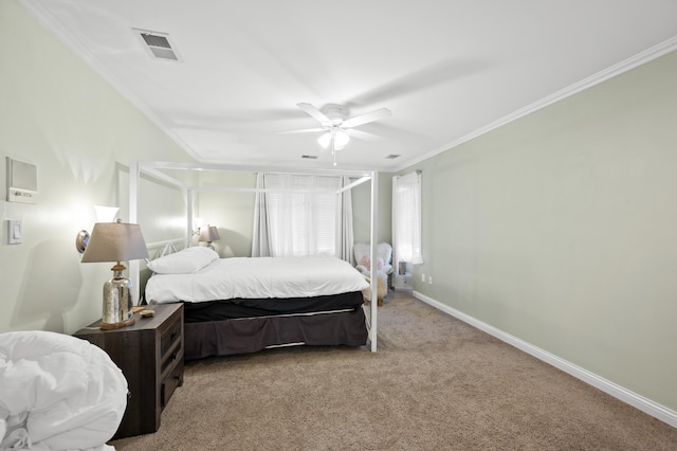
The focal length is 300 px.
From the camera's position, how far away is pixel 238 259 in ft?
13.4

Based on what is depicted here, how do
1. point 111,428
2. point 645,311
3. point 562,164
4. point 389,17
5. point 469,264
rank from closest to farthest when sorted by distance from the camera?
point 111,428 → point 389,17 → point 645,311 → point 562,164 → point 469,264

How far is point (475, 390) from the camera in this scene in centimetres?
231

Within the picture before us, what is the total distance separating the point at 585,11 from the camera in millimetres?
1655

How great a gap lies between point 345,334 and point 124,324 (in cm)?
186

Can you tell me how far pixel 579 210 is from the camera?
8.26 feet

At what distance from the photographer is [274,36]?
188 centimetres

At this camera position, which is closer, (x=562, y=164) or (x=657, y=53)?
(x=657, y=53)

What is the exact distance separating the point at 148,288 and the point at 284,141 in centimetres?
245

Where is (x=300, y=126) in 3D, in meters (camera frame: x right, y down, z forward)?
(-0.44, -1.16, 3.48)

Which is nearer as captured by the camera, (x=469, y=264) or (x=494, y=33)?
(x=494, y=33)

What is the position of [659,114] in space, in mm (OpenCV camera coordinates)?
(2175, -749, 2016)

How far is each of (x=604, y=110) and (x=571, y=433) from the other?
7.65ft

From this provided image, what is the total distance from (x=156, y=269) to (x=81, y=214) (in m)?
0.85

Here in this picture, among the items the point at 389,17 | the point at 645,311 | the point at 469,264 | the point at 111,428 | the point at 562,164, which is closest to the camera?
the point at 111,428

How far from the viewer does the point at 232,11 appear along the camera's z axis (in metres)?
1.67

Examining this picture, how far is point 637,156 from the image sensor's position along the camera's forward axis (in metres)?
2.13

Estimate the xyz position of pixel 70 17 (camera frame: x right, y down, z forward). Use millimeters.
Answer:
(-1558, -1208, 1729)

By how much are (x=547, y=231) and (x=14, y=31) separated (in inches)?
157

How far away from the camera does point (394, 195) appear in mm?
5797

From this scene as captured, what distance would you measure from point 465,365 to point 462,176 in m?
2.36

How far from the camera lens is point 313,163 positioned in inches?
214
